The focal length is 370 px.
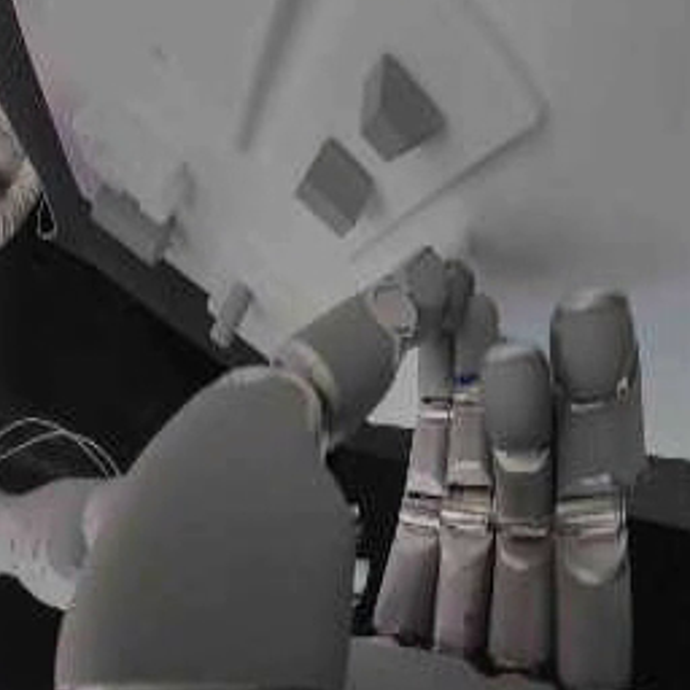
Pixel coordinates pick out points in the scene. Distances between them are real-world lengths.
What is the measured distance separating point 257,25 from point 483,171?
7.4 centimetres

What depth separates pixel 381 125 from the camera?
0.269ft

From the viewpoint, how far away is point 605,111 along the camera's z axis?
7.0 cm

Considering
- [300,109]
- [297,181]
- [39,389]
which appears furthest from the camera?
[39,389]

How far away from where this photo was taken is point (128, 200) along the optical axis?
0.237m

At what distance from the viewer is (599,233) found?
0.311 ft

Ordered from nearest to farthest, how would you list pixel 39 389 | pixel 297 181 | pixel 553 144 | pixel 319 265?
pixel 553 144 < pixel 297 181 < pixel 319 265 < pixel 39 389

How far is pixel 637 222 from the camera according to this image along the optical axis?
8.4cm

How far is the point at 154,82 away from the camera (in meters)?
0.134

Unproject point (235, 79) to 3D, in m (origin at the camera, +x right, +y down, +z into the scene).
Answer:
(-0.038, -0.075, 0.118)

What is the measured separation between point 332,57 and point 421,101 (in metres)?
0.028

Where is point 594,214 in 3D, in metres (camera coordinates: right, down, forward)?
(0.070, -0.033, 0.091)

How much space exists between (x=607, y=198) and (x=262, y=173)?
13.4 centimetres

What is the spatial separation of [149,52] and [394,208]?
107 millimetres

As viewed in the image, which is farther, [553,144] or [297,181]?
[297,181]

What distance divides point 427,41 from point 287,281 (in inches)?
6.94

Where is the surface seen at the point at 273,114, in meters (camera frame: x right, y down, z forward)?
(-0.026, -0.067, 0.127)

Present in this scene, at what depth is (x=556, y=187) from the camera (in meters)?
0.094

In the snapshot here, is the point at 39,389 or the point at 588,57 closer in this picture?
the point at 588,57

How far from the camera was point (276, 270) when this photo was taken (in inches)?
9.40

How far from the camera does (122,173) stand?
0.692ft

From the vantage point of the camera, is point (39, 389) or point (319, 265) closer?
point (319, 265)

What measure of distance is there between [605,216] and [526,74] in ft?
0.131
